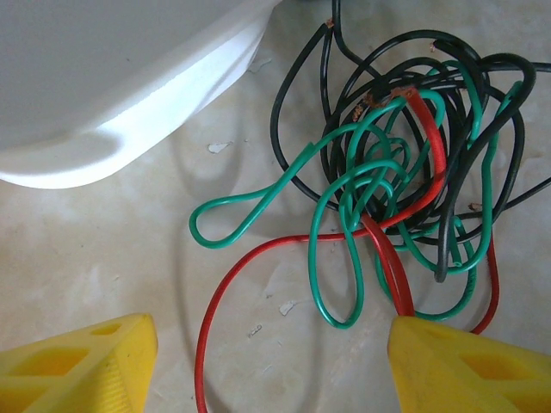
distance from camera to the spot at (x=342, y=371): 145mm
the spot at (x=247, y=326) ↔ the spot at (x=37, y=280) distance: 85mm
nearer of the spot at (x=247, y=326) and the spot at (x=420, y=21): the spot at (x=247, y=326)
